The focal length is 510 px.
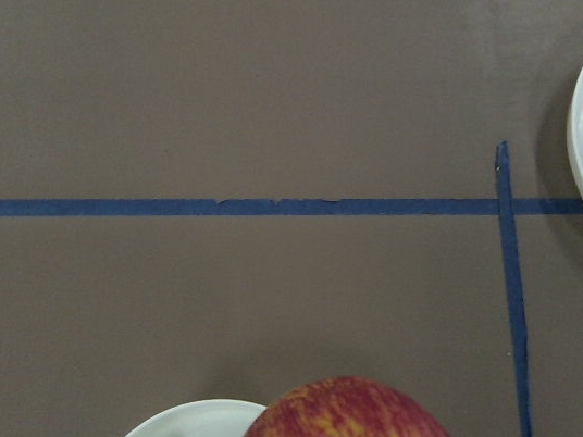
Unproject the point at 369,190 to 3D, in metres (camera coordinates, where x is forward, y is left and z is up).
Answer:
(0.292, -0.045, 0.016)

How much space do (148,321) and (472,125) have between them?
8.60 inches

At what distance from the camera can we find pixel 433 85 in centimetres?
30.8

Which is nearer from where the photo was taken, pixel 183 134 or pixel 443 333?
pixel 443 333

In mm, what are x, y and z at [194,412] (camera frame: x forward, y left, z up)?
(243, 47, -94)

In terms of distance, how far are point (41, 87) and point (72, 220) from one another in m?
0.083

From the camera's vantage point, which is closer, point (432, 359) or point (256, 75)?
point (432, 359)

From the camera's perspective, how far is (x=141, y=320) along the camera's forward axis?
0.275 meters

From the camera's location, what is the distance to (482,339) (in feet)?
0.901

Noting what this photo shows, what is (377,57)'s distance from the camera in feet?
1.022

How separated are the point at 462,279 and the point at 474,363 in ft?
0.152

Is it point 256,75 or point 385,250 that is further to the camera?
point 256,75

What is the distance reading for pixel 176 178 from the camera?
0.959 ft

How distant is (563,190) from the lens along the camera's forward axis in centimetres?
29.4

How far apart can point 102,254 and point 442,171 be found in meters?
0.199

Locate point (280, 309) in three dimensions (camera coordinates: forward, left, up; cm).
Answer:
(27.7, 0.6, -5.0)

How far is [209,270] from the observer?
0.922ft

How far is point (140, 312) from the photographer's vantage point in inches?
10.85

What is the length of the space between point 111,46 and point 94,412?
20.9cm

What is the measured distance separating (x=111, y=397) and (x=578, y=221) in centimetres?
27.9

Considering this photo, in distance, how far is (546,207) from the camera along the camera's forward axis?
29.2cm
